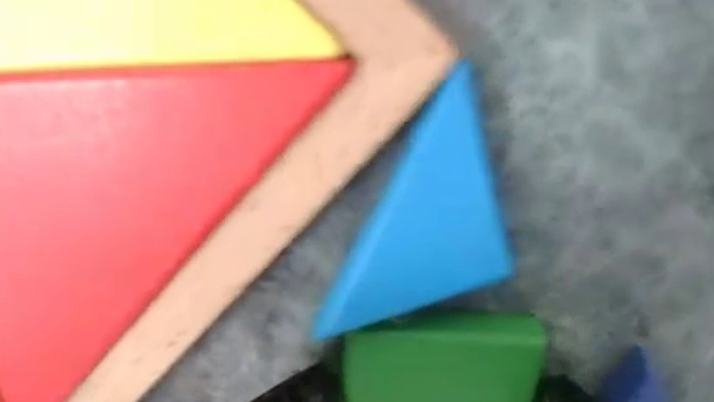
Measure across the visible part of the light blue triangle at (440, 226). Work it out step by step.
Actual size: about 2.3 cm
Opposite edges: (382, 196), (512, 265)
Size in pixels = sqrt((512 - 382)^2 + (265 - 196)^2) = 147 px
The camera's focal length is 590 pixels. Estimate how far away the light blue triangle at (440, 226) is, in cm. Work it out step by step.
Distance = focal length * actual size / size in pixels = 590 * 2.3 / 147 = 9.2 cm
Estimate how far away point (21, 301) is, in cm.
10.1
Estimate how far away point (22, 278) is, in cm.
9.8
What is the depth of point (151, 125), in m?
0.085
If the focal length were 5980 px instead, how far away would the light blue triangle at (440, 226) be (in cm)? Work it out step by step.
Distance = focal length * actual size / size in pixels = 5980 * 2.3 / 147 = 93.6 cm
